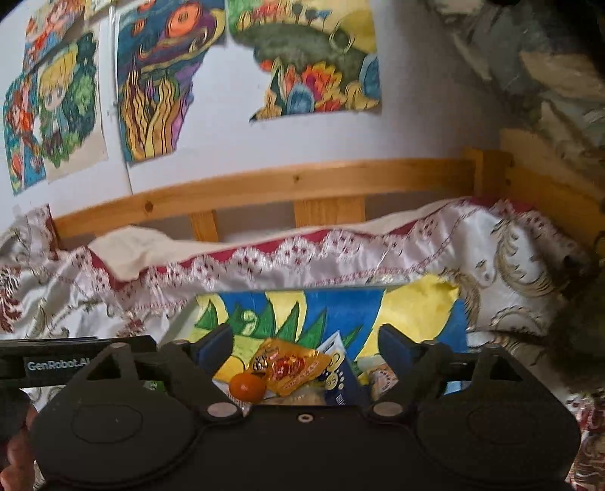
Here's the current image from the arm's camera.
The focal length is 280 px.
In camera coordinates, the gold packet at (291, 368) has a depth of 0.26 m.
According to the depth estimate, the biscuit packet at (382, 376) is 0.22 m from the camera.
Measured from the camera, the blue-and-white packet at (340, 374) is 0.24 m away.
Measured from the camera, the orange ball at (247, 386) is 0.23 m away.
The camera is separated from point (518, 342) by 0.20 m.
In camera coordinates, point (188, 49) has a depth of 0.39 m.
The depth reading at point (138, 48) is 0.38 m.
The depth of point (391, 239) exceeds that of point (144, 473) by 0.37 m.
